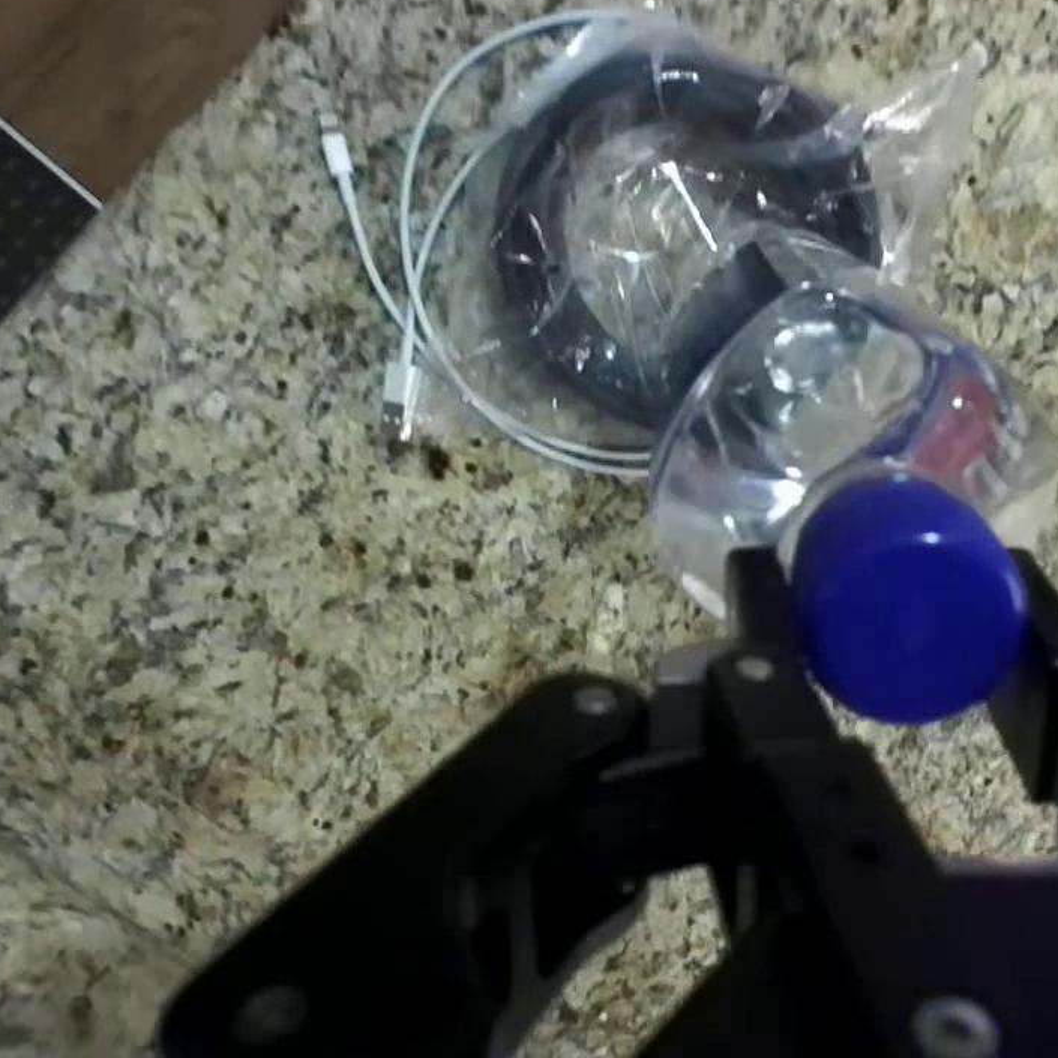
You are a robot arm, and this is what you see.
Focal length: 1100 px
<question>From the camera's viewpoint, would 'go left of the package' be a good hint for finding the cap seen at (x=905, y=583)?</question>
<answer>no</answer>
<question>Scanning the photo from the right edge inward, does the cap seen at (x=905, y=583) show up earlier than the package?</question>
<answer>yes</answer>
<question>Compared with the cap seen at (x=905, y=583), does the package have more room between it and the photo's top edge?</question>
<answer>no</answer>
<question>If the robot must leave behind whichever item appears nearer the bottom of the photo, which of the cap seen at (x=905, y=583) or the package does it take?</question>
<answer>the package</answer>
